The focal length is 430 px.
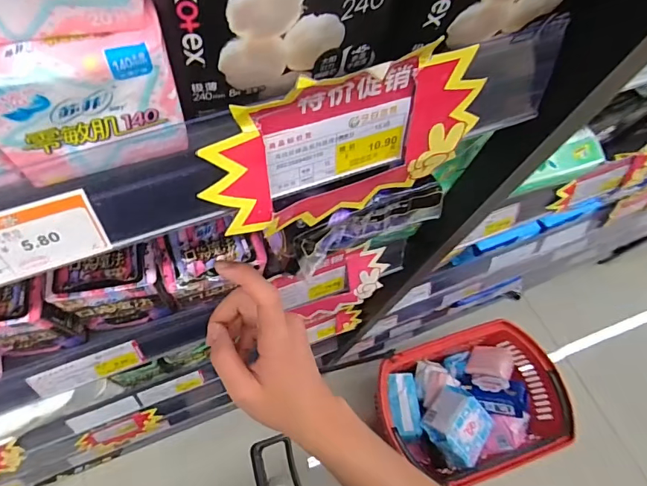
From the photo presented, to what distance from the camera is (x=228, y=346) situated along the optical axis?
0.35 metres

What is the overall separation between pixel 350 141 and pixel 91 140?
0.12 m

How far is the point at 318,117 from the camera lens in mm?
199

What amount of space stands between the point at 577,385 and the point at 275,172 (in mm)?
2034

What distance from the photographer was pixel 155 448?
62.67 inches

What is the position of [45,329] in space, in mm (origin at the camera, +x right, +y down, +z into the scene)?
(-217, 67, 317)

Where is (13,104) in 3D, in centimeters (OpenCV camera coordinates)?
(-10.5, -4.7, 12.9)

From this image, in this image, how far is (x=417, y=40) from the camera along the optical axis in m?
0.20

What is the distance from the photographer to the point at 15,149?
149 millimetres

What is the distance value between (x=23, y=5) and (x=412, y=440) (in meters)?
1.35

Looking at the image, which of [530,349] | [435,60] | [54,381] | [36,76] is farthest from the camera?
[530,349]

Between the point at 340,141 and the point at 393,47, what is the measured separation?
0.05 metres

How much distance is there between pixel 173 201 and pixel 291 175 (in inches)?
2.40

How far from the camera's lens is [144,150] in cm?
17.9

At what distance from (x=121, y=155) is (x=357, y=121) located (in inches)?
4.41

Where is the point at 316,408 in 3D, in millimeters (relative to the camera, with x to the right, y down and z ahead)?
(-9, 132, 367)

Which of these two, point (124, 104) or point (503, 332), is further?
point (503, 332)

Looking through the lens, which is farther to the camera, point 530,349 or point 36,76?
point 530,349

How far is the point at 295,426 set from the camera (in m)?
0.36

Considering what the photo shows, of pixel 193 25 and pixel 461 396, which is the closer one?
pixel 193 25

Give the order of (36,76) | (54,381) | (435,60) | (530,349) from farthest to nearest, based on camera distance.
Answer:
(530,349), (54,381), (435,60), (36,76)

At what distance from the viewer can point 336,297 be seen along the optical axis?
1.564 feet

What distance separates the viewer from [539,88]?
0.26 metres
